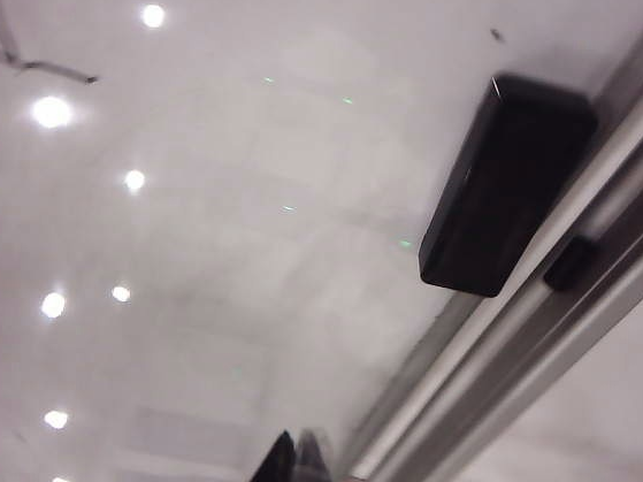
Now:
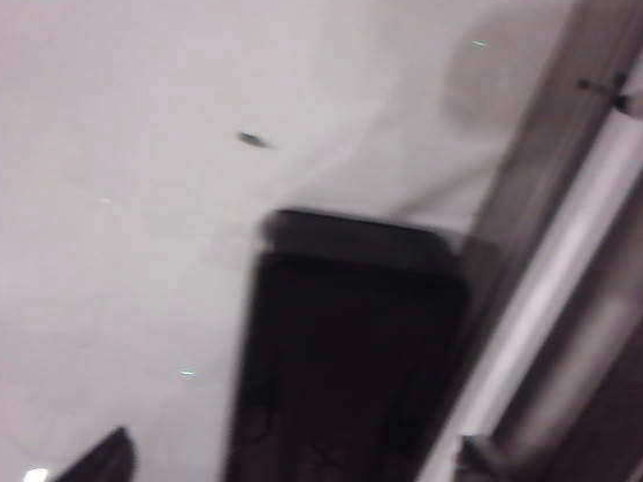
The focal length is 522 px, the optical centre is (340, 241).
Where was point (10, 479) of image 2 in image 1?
[296, 215]
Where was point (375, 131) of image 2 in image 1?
[553, 27]
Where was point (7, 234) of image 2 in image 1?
[336, 72]
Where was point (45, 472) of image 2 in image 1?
[316, 213]
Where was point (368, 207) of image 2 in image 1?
[537, 73]
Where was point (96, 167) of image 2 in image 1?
[393, 38]
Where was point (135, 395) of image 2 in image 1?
[377, 173]
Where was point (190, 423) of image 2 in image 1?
[402, 193]
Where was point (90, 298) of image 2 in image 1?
[369, 113]
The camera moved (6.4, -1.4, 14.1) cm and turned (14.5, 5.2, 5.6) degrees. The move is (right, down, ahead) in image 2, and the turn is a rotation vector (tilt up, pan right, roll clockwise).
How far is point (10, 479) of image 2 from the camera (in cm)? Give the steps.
In image 1: (296, 215)
Lens distortion: small
Without the rotation = (296, 215) rotated by (-14.5, -5.2, -5.6) degrees = (250, 356)
Parallax in x = 250 - 10 = 240 px
Pixels from centre = 250 - 340 = -90 px
Depth = (focal length · move right - pixels from centre · move ahead) / parallax = (522 · 6.4 - (-90) · 14.1) / 240 = (3340.8 - (-1269)) / 240 = 4609.8 / 240 = 19.2 cm
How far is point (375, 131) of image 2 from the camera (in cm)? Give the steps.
In image 1: (553, 27)
Lens distortion: small
Without the rotation = (553, 27) rotated by (-14.5, -5.2, -5.6) degrees = (474, 158)
Parallax in x = 474 - 375 = 99 px
Pixels from centre = 474 - 340 = 134 px
Depth = (focal length · move right - pixels from centre · move ahead) / parallax = (522 · 6.4 - 134 · 14.1) / 99 = (3340.8 - 1889.4) / 99 = 1451.4 / 99 = 14.7 cm
